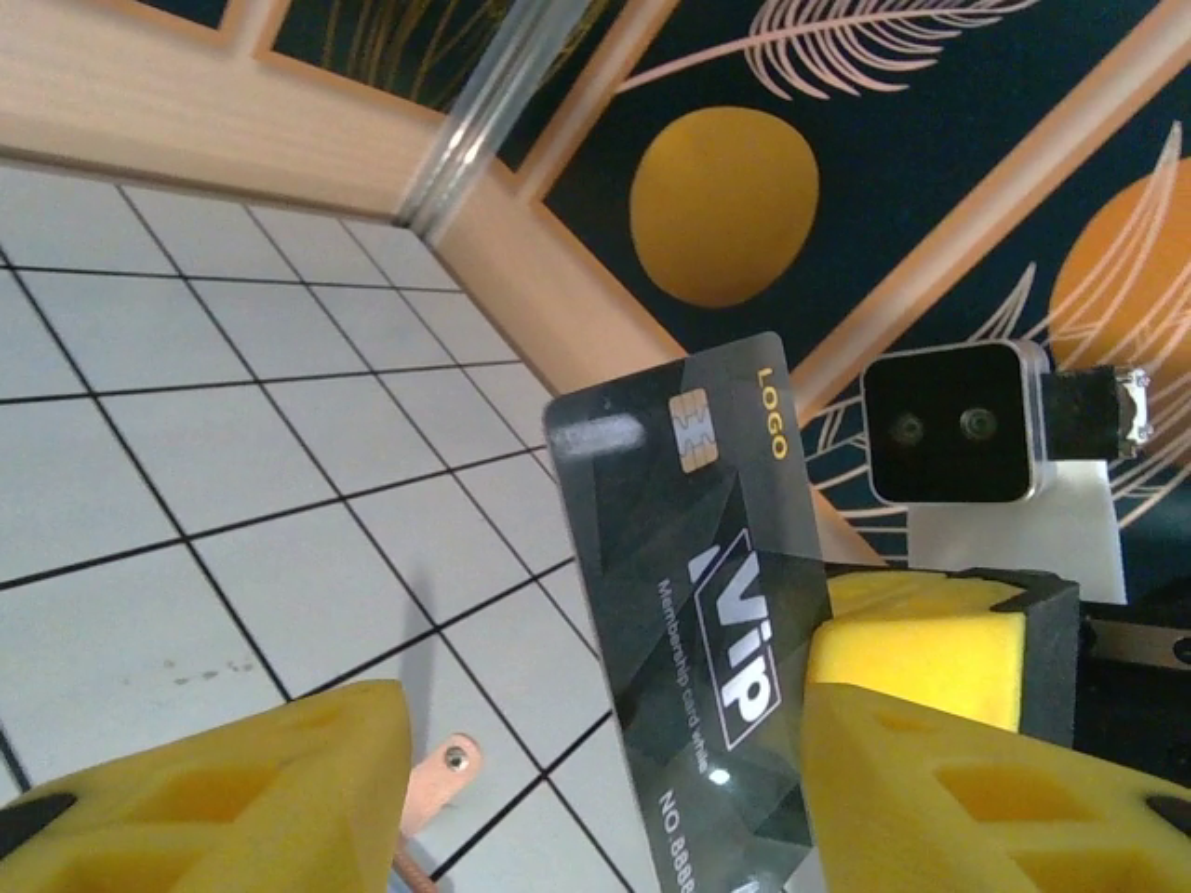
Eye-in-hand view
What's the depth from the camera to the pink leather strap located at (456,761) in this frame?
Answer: 37.1 centimeters
